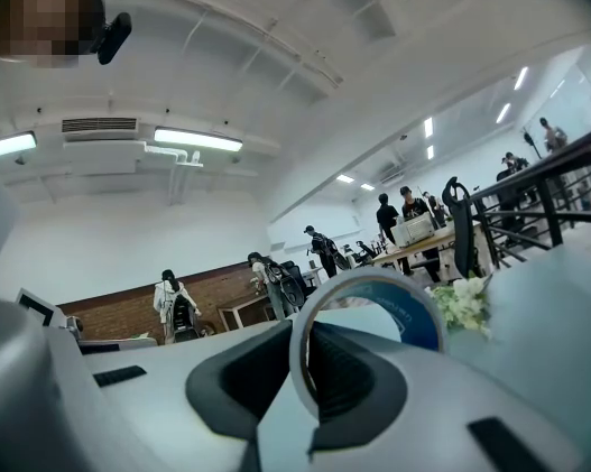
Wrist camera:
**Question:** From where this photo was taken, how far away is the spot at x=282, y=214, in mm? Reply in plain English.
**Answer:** In this image, the depth of the spot at x=282, y=214 is roughly 3567 millimeters.

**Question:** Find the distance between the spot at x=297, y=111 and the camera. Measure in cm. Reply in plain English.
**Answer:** The spot at x=297, y=111 appears at a camera distance of 259.7 centimeters.

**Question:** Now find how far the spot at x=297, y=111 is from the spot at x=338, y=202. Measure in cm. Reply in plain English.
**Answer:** Going straight from the spot at x=338, y=202 to the spot at x=297, y=111 covers 362.2 centimeters.

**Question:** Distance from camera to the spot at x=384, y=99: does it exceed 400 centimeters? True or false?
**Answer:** false

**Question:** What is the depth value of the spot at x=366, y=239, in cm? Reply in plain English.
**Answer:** The spot at x=366, y=239 sits 563.3 centimeters from the camera.

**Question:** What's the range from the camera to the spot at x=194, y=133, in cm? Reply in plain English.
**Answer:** The spot at x=194, y=133 appears at a camera distance of 171.0 centimeters.

